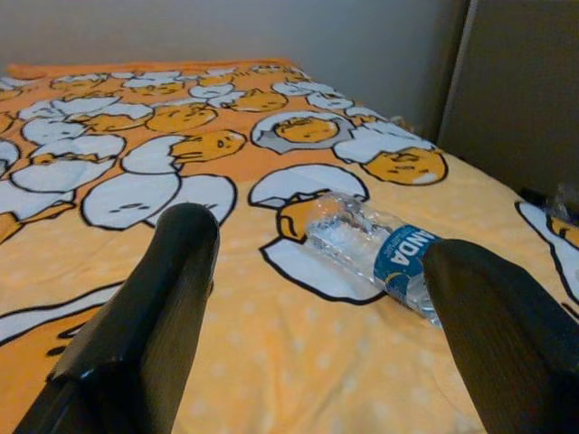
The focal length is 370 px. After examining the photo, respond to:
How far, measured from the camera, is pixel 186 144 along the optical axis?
0.589 meters

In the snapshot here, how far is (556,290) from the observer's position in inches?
12.30

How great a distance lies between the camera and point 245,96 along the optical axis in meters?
0.825

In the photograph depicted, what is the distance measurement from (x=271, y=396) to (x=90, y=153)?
0.497 metres

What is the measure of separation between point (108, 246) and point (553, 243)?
441mm

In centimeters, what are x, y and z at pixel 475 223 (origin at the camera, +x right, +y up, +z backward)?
(19.4, -0.8, -39.0)

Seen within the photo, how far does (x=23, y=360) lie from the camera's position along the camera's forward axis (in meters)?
0.254

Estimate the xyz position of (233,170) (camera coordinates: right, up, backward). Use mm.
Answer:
(-79, 62, -505)

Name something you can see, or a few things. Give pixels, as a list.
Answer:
- bottle (380, 248)

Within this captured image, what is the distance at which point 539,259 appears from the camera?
34.4cm

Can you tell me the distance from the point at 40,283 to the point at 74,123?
46.7cm

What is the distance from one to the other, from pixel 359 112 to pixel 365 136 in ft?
0.460

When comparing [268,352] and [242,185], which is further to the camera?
[242,185]

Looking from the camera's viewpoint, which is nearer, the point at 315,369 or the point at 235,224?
the point at 315,369

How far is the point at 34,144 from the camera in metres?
0.596

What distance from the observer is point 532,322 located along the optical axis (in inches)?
2.53

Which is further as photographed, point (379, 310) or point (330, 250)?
point (330, 250)

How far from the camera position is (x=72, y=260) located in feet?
1.134
